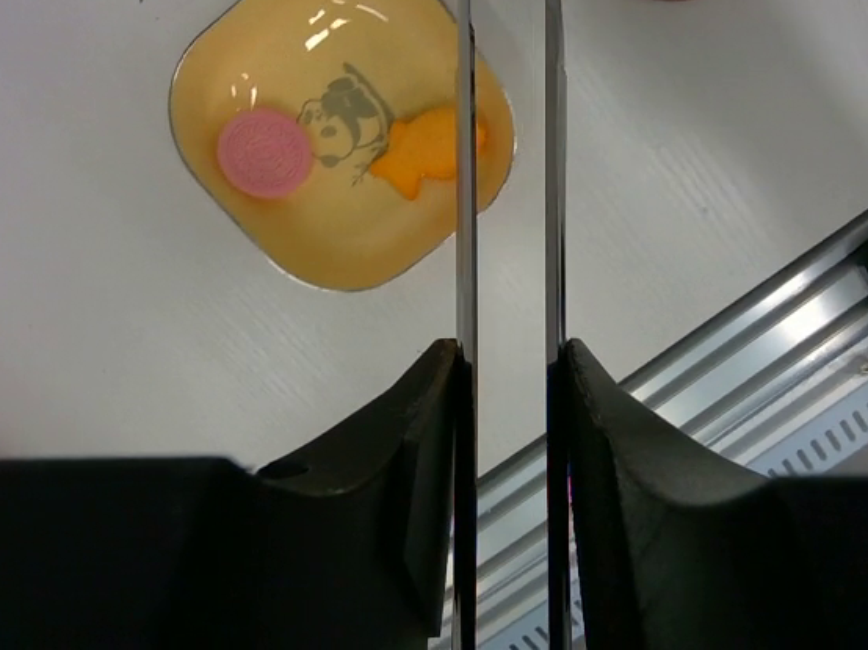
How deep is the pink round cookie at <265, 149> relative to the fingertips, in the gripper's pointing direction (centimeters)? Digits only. 16.3
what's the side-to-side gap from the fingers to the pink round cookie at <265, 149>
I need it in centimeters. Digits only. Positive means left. +12.3
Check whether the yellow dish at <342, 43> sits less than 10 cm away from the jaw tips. No.
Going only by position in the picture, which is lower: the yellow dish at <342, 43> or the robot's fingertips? The robot's fingertips.
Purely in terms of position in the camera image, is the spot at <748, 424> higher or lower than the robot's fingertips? Lower.
